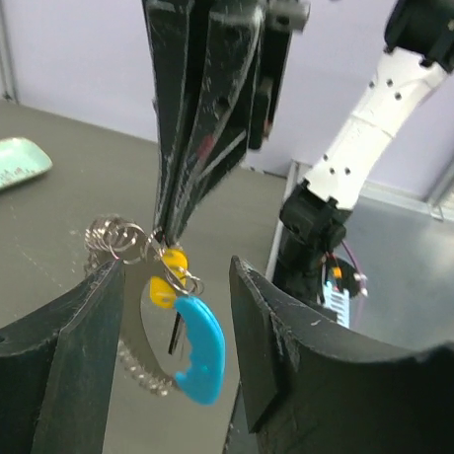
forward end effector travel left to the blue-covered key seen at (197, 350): 0.3 in
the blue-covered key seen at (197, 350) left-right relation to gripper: right
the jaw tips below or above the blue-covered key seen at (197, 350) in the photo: above
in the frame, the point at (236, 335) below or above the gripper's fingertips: below
